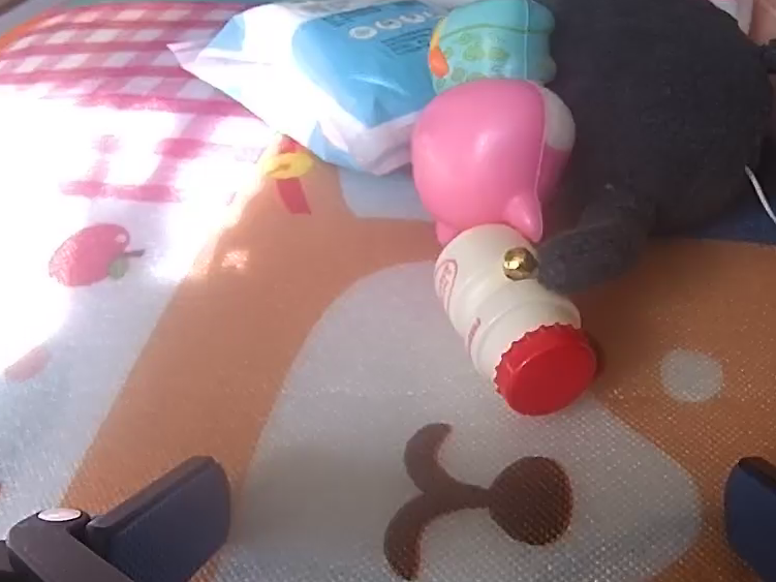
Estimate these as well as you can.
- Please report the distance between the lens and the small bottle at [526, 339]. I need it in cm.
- 15.9 cm.
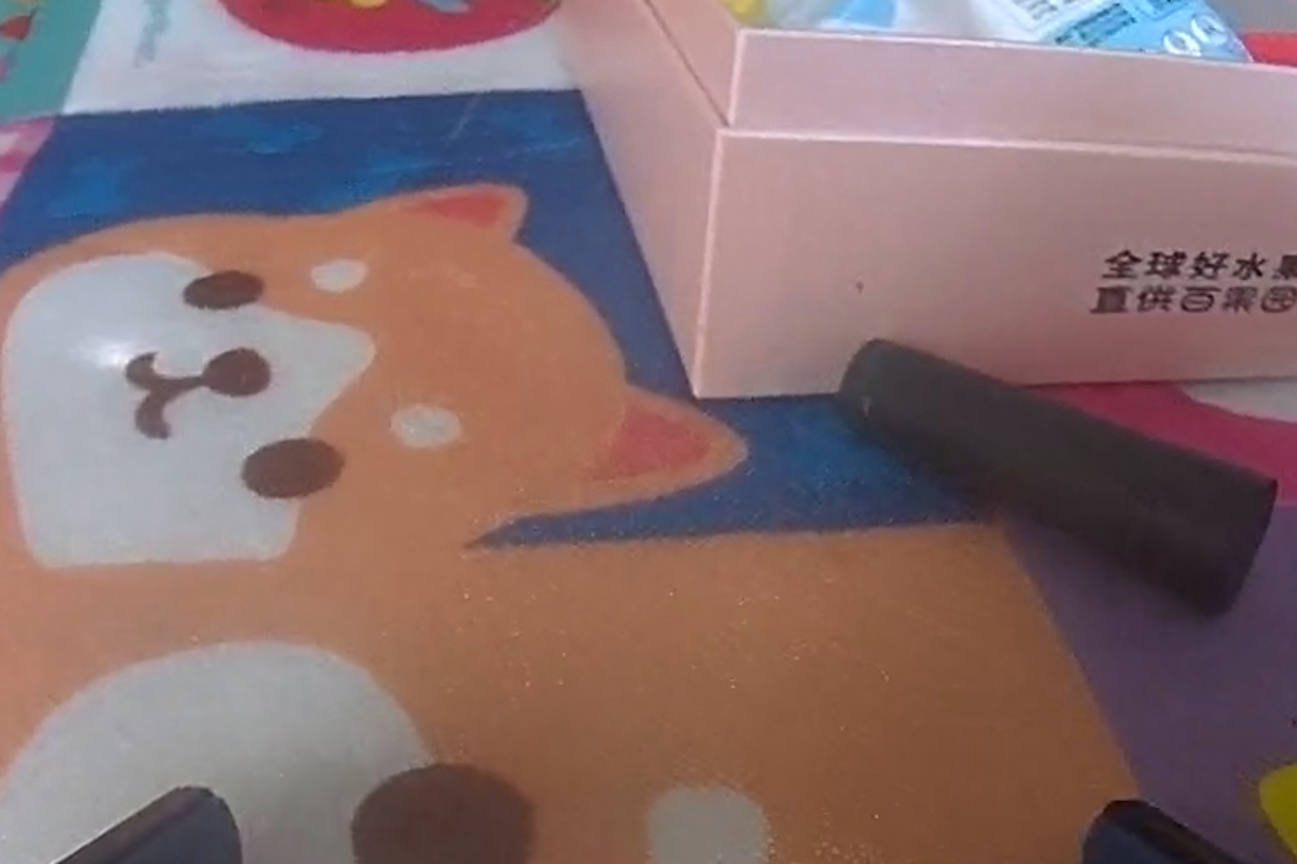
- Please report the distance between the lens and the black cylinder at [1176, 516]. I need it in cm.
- 18.8 cm.
